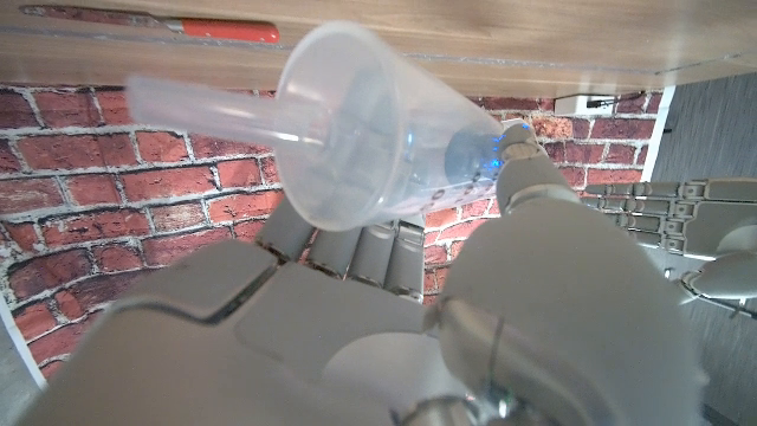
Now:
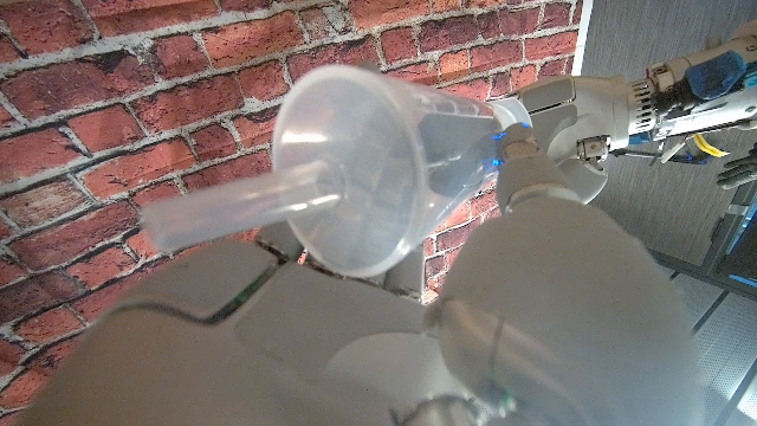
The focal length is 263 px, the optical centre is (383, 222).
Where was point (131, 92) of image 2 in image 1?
[264, 152]
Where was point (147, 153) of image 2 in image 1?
[257, 196]
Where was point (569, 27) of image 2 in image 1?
[633, 166]
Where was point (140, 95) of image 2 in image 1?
[269, 155]
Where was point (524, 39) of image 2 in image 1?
[587, 168]
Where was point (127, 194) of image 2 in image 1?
[231, 223]
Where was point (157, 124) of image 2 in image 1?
[272, 177]
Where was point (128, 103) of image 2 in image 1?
[259, 159]
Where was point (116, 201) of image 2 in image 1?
[222, 226]
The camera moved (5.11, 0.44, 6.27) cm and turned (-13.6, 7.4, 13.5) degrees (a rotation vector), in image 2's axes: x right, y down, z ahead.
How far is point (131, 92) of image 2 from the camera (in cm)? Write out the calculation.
Match in image 1: (264, 152)
Lens distortion: small, but non-square pixels can throw off triangulation
Estimated depth ~ 46.7 cm
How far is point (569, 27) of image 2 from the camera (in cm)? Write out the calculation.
Match in image 1: (633, 166)
Lens distortion: small, but non-square pixels can throw off triangulation
Estimated depth ~ 82.2 cm
